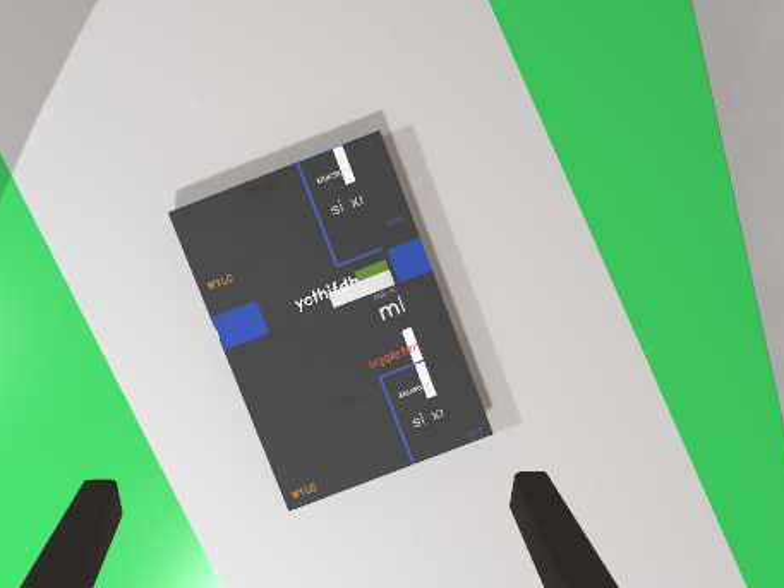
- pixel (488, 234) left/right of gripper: Right
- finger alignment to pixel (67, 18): 13.8 centimetres to the left and 9.9 centimetres up
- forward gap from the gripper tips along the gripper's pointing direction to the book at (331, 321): 18.9 centimetres
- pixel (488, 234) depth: 32.5 centimetres
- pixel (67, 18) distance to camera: 31.5 centimetres
